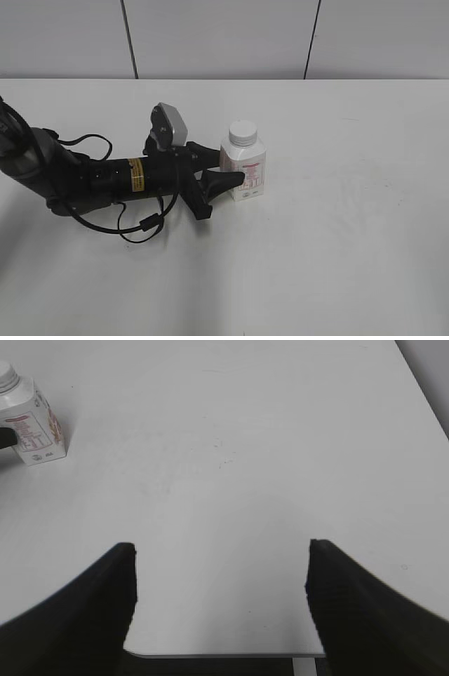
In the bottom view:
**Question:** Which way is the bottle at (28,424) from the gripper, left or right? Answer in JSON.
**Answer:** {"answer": "left"}

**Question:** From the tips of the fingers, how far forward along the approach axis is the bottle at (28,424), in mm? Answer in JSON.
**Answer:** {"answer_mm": 296}

